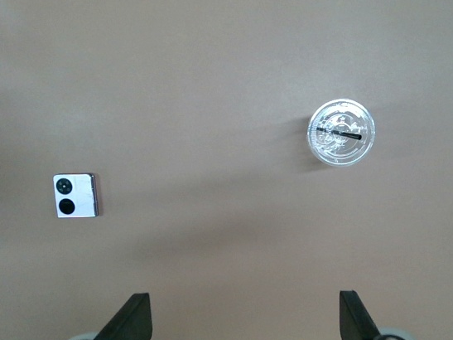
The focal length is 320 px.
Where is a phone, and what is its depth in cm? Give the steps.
Position in the image: (76, 199)
Opposite edges: (75, 173), (76, 217)
Size in the image = √((76 − 75)² + (217 − 173)²) = 44 px
Actual size ≈ 8.6 cm
Depth = focal length × actual size / size in the image = 320 × 8.6 / 44 = 62.5 cm
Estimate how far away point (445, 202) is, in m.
0.62
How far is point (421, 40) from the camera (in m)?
0.57
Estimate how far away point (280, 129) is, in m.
0.61
